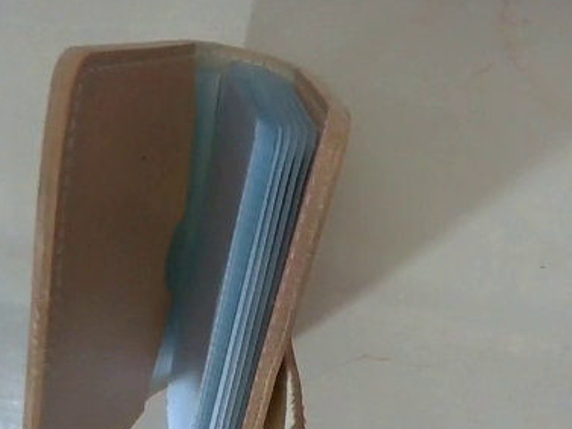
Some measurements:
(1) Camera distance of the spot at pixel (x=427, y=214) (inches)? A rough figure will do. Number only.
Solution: 6
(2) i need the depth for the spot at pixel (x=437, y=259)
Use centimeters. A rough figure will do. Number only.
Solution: 16
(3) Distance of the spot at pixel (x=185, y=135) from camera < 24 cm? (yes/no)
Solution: yes
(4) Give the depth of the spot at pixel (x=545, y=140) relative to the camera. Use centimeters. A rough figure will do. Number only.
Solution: 14
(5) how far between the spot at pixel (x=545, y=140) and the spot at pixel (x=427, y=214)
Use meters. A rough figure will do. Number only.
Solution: 0.03
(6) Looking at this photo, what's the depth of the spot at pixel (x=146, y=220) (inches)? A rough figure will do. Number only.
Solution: 5
